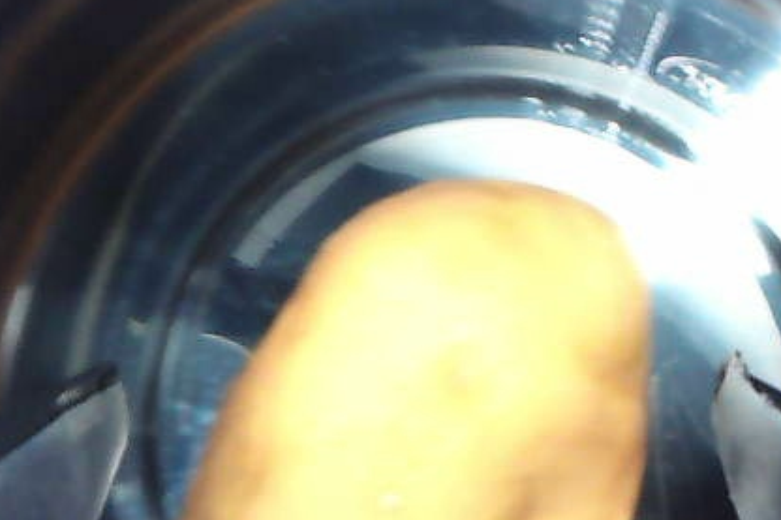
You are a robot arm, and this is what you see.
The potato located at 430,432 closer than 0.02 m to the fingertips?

No

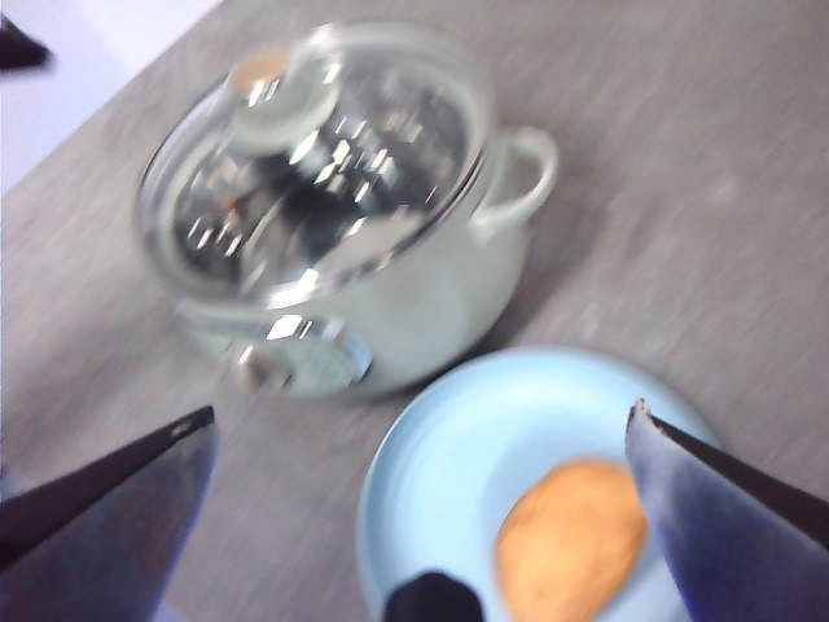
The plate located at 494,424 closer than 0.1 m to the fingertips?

No

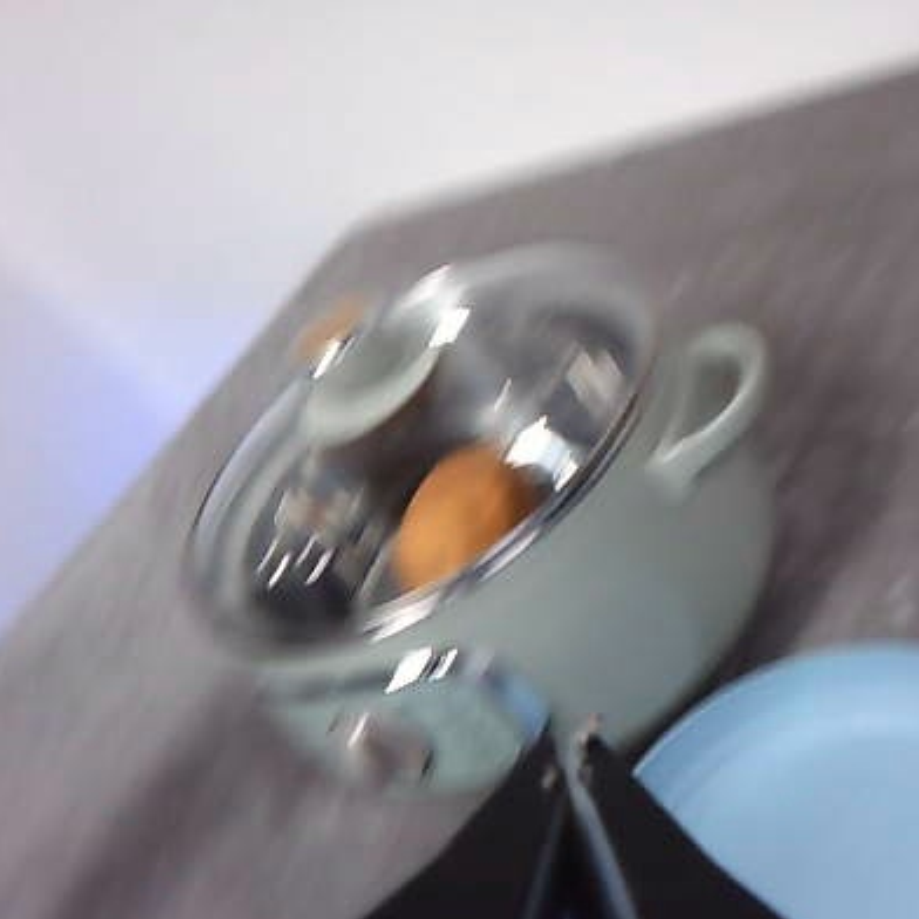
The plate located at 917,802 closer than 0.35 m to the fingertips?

Yes

